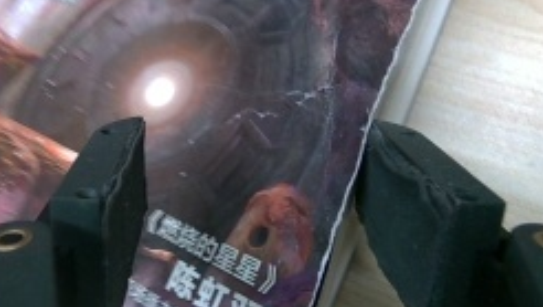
Operator: Estimate how far from the lens pixel 270,29 is.
Robot: 0.140 meters.
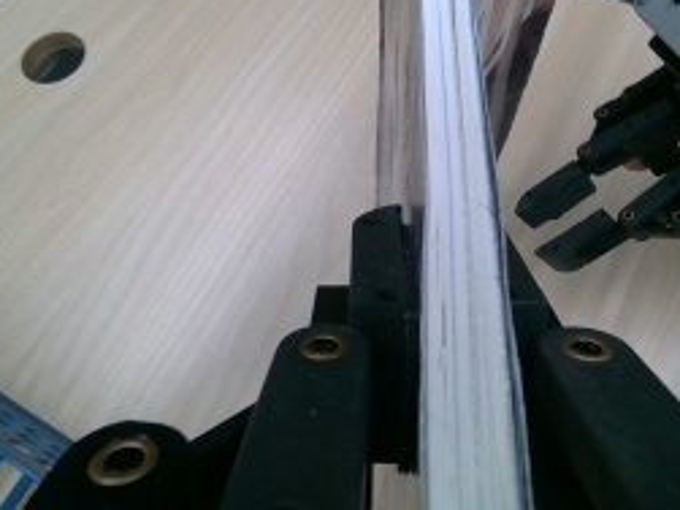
Operator: Estimate how far from the lens pixel 591,164 is.
Robot: 0.297 meters.
